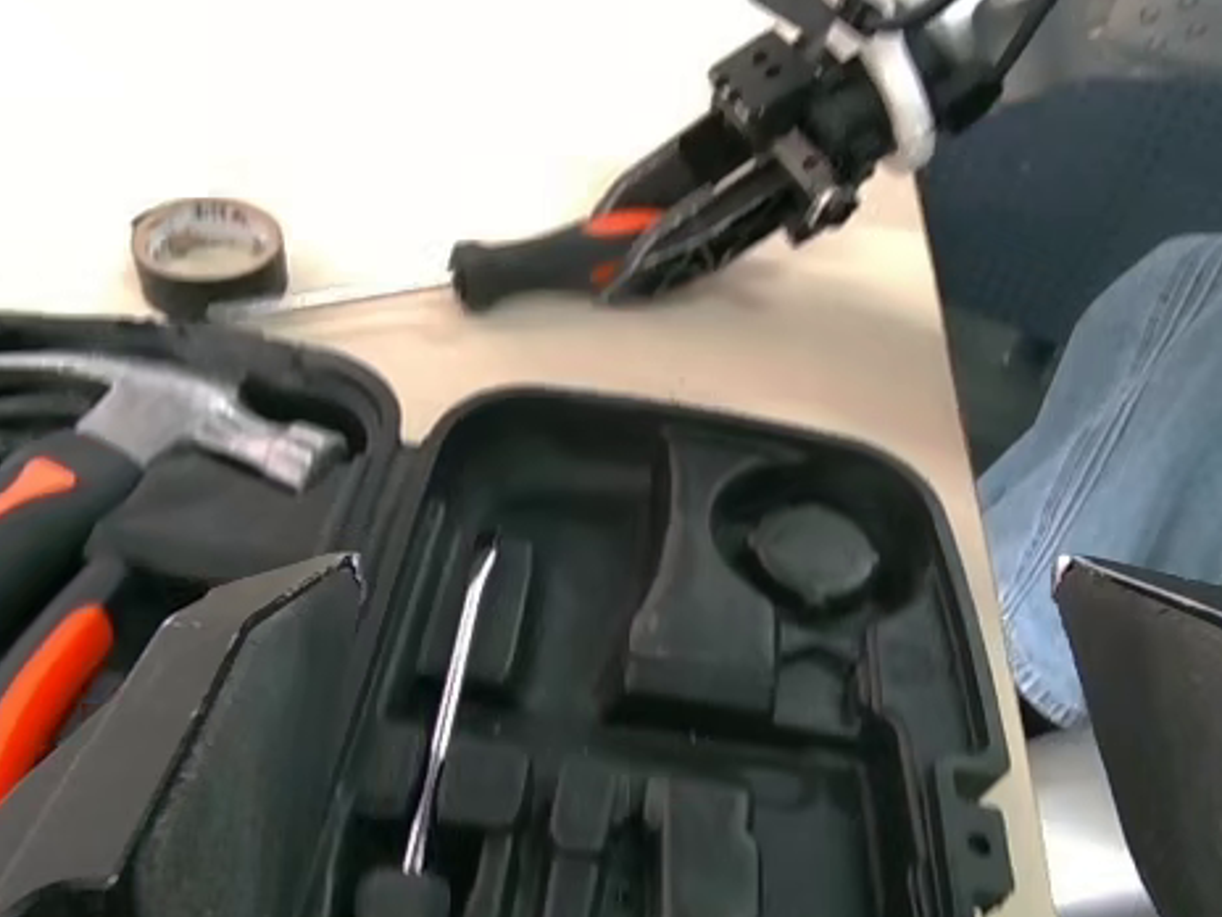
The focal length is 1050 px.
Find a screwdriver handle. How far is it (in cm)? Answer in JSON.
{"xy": [580, 256], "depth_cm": 35.9}
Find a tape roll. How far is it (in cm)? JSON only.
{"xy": [204, 251], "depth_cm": 34.4}
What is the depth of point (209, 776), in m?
0.068
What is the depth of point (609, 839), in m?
0.209
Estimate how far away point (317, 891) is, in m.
0.194
